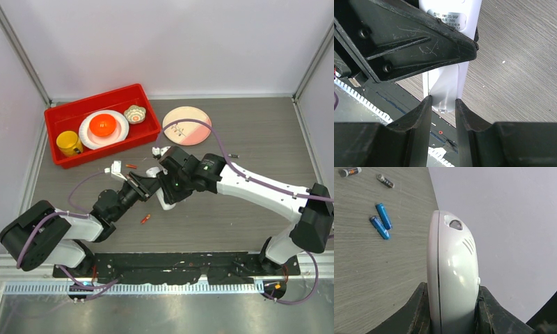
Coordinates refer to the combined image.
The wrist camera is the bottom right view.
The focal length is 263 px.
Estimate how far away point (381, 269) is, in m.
0.376
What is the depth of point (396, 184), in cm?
50.2
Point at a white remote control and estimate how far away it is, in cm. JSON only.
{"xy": [452, 258], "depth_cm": 9.7}
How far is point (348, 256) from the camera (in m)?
0.311
